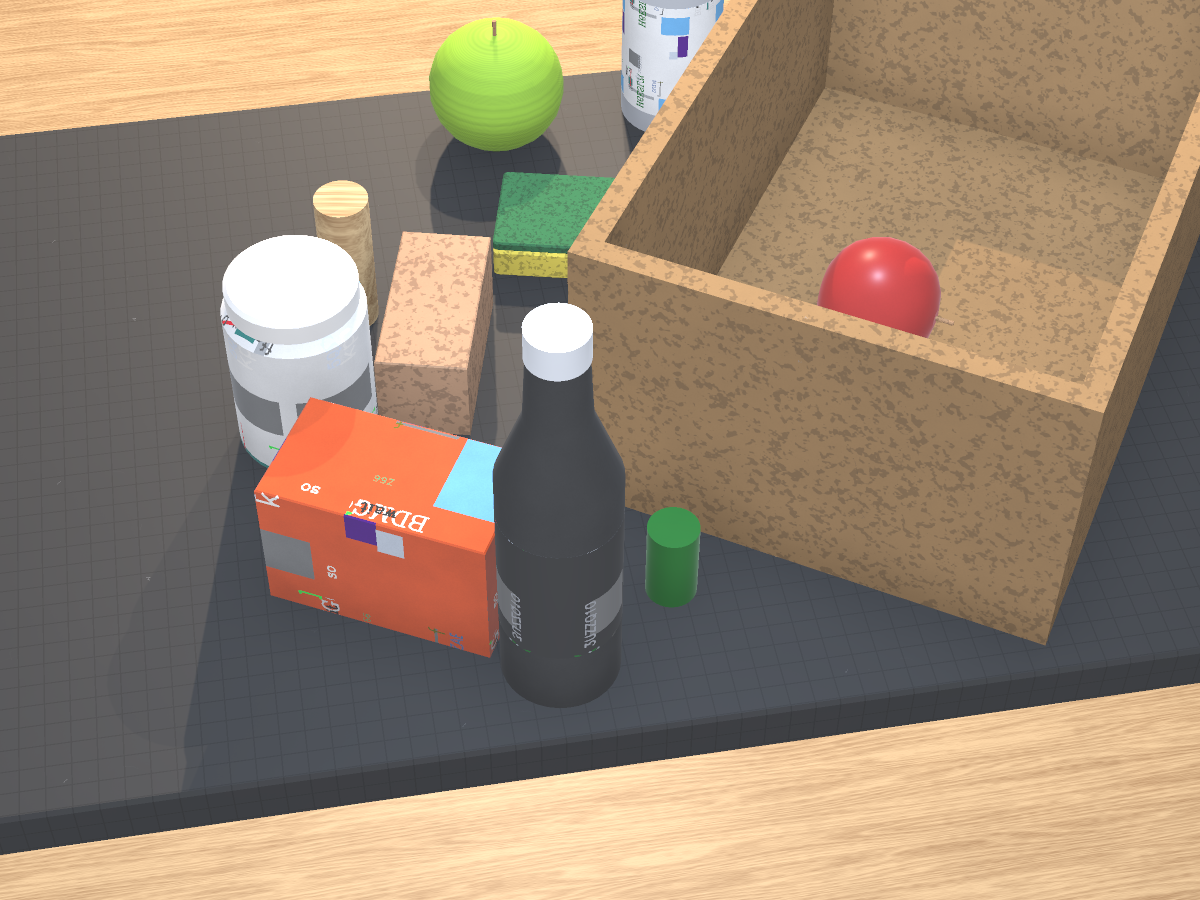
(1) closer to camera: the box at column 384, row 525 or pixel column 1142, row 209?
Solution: the box at column 384, row 525
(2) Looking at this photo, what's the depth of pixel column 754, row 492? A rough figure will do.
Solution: 1.1 m
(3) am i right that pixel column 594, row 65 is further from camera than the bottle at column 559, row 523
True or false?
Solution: true
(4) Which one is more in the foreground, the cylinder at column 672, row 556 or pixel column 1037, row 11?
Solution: the cylinder at column 672, row 556
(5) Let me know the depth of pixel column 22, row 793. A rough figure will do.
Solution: 1.1 m
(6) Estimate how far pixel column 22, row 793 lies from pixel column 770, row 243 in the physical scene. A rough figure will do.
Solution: 0.5 m
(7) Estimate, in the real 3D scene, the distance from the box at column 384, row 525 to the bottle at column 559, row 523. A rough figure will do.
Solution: 0.1 m
